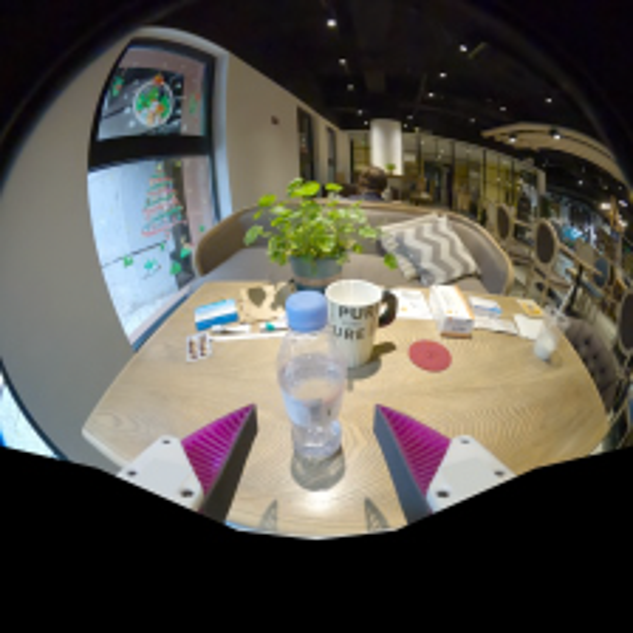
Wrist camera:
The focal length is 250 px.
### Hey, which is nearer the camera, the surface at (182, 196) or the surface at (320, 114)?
surface at (182, 196)

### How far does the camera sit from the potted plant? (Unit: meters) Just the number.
0.55

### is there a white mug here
Yes.

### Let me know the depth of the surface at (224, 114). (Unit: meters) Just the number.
1.28

